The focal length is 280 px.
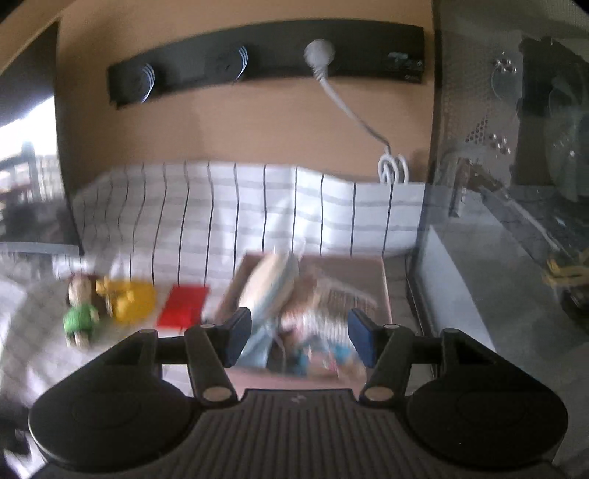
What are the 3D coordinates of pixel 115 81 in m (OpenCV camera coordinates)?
(-0.296, -0.277, 0.317)

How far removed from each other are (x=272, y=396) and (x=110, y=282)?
0.379 m

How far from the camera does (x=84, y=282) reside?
34.1 centimetres

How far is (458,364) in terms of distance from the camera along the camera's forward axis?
6.8cm

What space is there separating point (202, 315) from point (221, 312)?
0.091 meters

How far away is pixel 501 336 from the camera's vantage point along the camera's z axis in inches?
6.09

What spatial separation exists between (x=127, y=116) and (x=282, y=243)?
0.351 metres

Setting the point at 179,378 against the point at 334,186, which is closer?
the point at 179,378

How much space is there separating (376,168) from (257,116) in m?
0.183

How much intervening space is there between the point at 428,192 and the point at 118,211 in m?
0.507

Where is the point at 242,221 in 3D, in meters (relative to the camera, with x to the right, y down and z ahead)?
(-0.081, -0.043, 0.420)

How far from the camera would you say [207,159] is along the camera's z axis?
39.6 centimetres

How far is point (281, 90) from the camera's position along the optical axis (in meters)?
0.331

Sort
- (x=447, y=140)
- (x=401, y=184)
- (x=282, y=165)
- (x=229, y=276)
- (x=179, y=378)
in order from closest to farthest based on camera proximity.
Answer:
(x=447, y=140) → (x=179, y=378) → (x=401, y=184) → (x=282, y=165) → (x=229, y=276)

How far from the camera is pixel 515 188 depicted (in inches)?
5.85

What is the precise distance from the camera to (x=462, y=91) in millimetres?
197

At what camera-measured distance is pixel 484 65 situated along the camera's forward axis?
15.0cm

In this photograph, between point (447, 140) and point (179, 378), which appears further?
point (179, 378)

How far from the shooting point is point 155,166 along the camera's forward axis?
412 mm

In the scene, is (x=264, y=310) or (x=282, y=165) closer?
(x=264, y=310)

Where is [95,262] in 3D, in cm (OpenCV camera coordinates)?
(-36.9, 2.2, 41.2)

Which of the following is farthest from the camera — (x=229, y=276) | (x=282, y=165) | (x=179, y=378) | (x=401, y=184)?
(x=229, y=276)

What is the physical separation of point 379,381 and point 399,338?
2.5cm
